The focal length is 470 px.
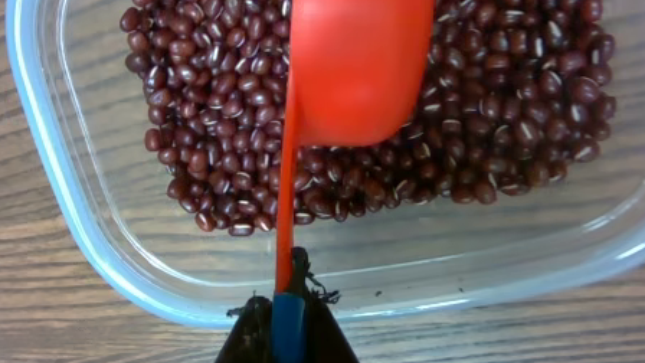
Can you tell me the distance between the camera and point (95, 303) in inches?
8.57

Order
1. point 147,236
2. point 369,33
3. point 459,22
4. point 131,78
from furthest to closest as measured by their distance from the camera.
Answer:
point 147,236, point 131,78, point 459,22, point 369,33

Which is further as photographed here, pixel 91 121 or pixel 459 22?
pixel 91 121

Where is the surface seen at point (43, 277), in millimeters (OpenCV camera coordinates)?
(-132, 45, 217)

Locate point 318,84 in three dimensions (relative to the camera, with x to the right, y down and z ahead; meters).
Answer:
(-0.001, -0.021, 0.098)

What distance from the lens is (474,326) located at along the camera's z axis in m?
0.20

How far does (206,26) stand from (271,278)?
0.11 metres

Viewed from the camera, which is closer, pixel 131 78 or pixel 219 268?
pixel 131 78

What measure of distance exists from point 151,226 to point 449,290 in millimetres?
137

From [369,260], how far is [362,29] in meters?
0.12

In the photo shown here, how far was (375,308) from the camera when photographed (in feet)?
0.38

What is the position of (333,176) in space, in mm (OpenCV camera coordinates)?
(3, -2, 149)

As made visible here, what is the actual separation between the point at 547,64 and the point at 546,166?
0.03 meters

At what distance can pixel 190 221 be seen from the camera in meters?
0.20

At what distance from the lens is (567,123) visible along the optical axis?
0.13 m

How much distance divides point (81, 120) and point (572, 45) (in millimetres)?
182

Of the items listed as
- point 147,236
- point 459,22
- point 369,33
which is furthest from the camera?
point 147,236

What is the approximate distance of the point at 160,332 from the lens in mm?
218

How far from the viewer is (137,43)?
5.54 inches

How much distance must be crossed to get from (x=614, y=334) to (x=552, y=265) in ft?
0.36

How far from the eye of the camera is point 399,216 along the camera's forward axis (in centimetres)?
18.7

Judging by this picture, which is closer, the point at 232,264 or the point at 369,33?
the point at 369,33

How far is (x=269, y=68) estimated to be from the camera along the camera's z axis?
144 millimetres
